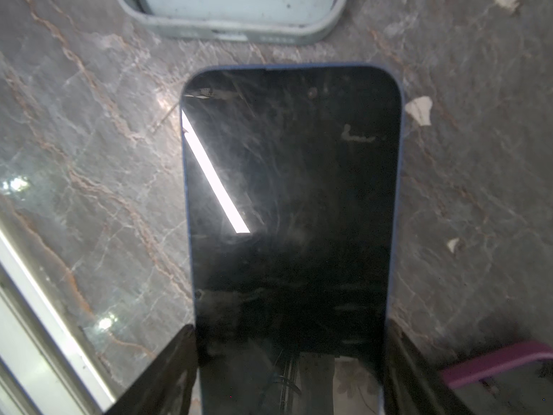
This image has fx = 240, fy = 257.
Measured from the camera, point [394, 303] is 9.9 cm away.
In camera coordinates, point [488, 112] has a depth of 8.1 cm.
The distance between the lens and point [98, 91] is 9.3 cm.
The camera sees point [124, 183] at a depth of 10.0 cm.
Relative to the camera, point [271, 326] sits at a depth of 9.2 cm.
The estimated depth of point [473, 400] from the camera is 9.5 cm.
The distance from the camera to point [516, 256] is 9.0 cm.
